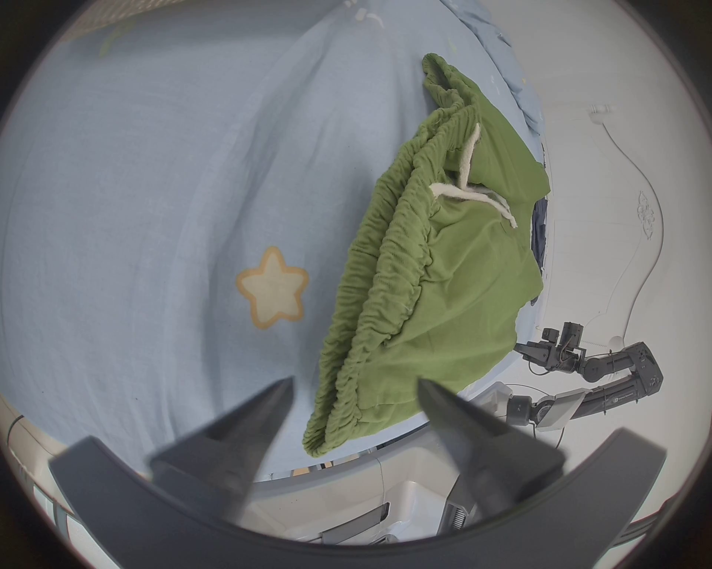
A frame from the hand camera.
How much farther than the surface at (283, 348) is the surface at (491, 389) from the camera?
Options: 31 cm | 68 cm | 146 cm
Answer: 31 cm
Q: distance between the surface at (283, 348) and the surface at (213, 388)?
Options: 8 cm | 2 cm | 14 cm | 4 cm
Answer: 4 cm
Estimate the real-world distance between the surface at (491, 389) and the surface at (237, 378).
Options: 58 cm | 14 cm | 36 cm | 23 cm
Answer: 58 cm
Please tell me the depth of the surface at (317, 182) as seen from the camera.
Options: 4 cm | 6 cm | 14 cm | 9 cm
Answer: 9 cm
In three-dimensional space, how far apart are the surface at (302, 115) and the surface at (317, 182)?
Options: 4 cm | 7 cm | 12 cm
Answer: 4 cm
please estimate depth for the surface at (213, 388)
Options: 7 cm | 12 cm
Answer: 7 cm
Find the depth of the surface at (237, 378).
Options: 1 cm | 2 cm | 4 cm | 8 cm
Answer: 8 cm
